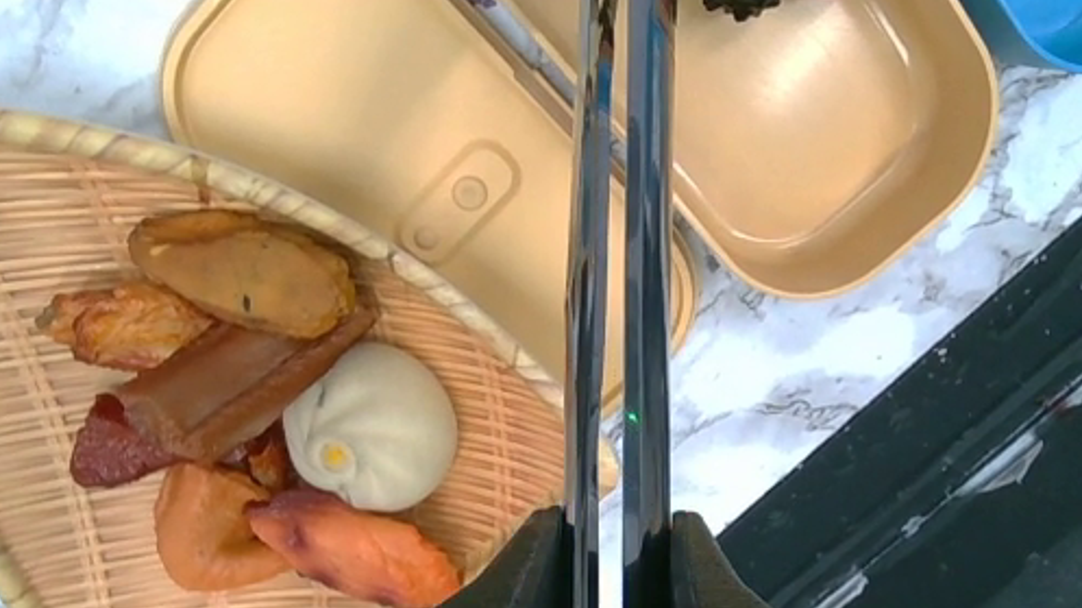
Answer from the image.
**Edge to edge, how wide is the food seen at (373, 428)?**
I'd estimate 2.1 in.

**need distance the food seen at (373, 428) to the woven tray seen at (53, 195)**
That's roughly 4.5 in.

